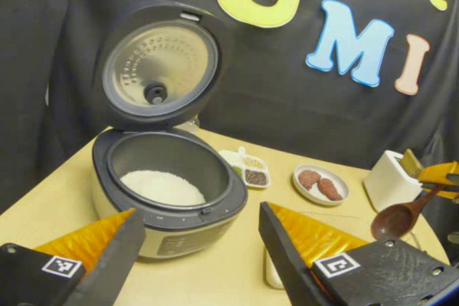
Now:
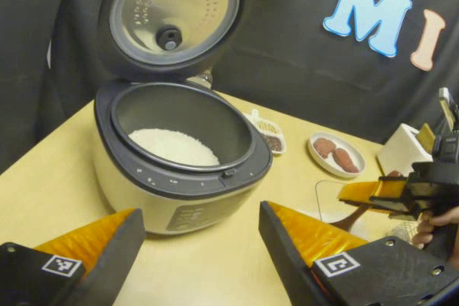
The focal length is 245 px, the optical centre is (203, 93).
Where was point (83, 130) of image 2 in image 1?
[83, 170]
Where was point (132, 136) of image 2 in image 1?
[123, 179]
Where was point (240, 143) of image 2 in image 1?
[221, 183]
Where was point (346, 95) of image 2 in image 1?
[332, 126]
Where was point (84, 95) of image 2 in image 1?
[82, 136]
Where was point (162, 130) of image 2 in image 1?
[150, 174]
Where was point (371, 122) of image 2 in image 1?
[357, 149]
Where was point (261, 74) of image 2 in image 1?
[248, 112]
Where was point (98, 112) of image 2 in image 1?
[95, 157]
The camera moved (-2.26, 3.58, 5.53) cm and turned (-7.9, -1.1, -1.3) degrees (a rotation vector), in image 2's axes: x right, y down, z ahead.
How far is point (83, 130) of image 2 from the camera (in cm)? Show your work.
In image 1: (83, 170)
Lens distortion: too large to triangulate
Depth ≈ 46.6 cm
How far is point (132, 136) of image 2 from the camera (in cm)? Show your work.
In image 1: (123, 179)
Lens distortion: too large to triangulate
Depth ≈ 38.8 cm
